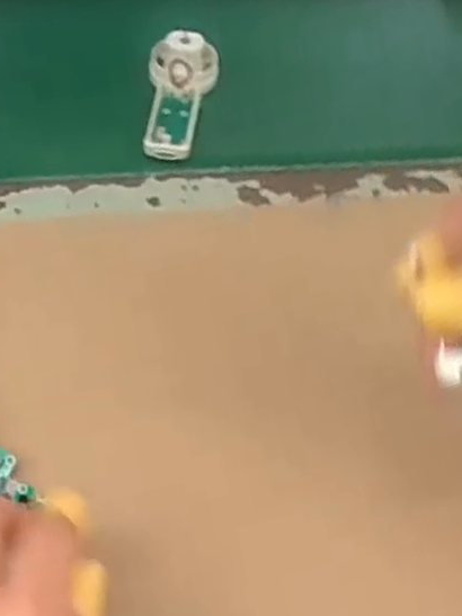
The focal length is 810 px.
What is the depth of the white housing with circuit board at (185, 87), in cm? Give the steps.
Edge pixels: (186, 29), (177, 161)
Actual size ≈ 7.5 cm
Apparent size = √((186 - 177)² + (161 - 29)²) = 132 px
Distance = focal length × actual size / apparent size = 810 × 7.5 / 132 = 46.0 cm
